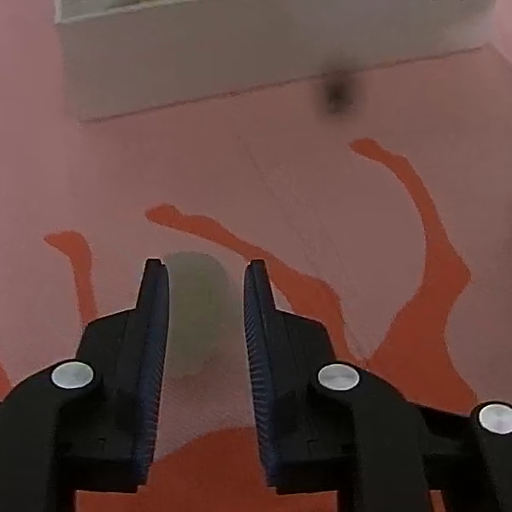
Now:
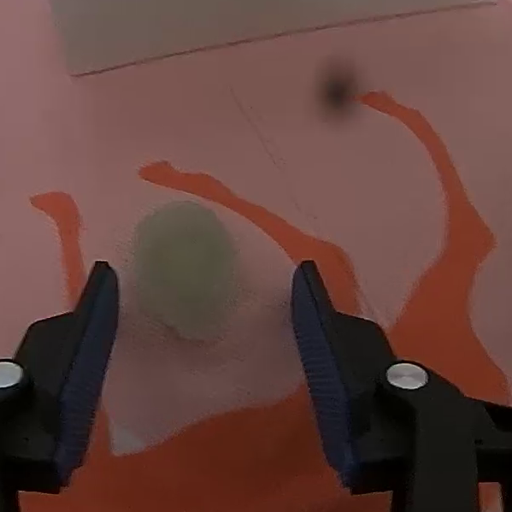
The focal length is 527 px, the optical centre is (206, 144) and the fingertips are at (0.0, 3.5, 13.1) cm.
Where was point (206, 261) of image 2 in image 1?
[206, 299]
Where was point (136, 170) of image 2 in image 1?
[143, 212]
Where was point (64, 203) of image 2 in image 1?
[77, 241]
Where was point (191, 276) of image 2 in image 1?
[192, 313]
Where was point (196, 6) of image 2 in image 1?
[198, 59]
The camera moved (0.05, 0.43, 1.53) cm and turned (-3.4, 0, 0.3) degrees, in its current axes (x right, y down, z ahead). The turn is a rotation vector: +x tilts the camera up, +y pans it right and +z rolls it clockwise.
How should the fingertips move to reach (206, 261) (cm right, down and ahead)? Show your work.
In image 1: (206, 299)
Lens distortion: small
With the camera's turn undone = (206, 299) rotated by (3.4, 0, -0.3) degrees = (207, 266)
Parallax in y = 266 - 261 = 5 px, too small to triangulate
Depth by eye ≈ 13.6 cm
Right of the camera = (x - centre x) * depth / focal length = (206 - 206) * 13.6 / 527 = 0.0 cm
Down from the camera = (y - centre y) * depth / focal length = (261 - 144) * 13.6 / 527 = 3.0 cm
From the fingertips = (right, down, depth) - fingertips = (0.0, 3.0, 13.6) - (0.0, 3.5, 13.1) = (0.0, -0.5, 0.5) cm
Is that point where the fingertips would close? maybe
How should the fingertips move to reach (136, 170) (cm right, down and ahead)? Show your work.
In image 1: (143, 212)
Lens distortion: small
With the camera's turn undone = (143, 212) rotated by (3.4, 0, -0.3) degrees = (144, 181)
Parallax in y = 181 - 170 = 11 px
Pixels from centre = 181 - 144 = 37 px
Depth = (focal length * move down - pixels from centre * move ahead) / parallax = (527 * 0.43 - 37 * 1.53) / 11 = (226.61 - 56.61) / 11 = 170 / 11 = 15.5 cm
Right of the camera = (x - centre x) * depth / focal length = (136 - 206) * 15.5 / 527 = -2.1 cm
Down from the camera = (y - centre y) * depth / focal length = (170 - 144) * 15.5 / 527 = 0.8 cm
From the fingertips = (right, down, depth) - fingertips = (-2.1, 0.8, 15.5) - (0.0, 3.5, 13.1) = (-2.1, -2.7, 2.4) cm
Is that point where the fingertips would close? no
